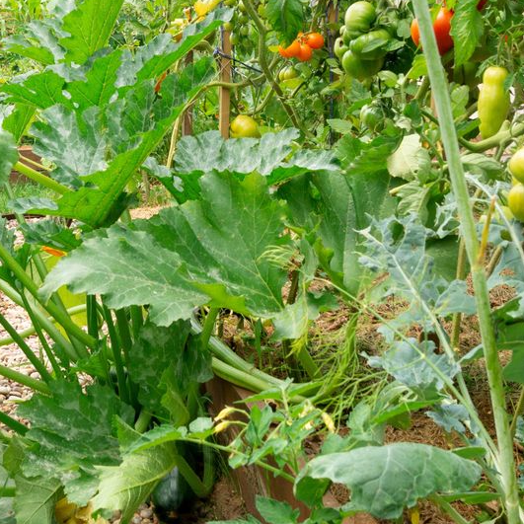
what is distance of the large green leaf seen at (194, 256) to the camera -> 1.55 m
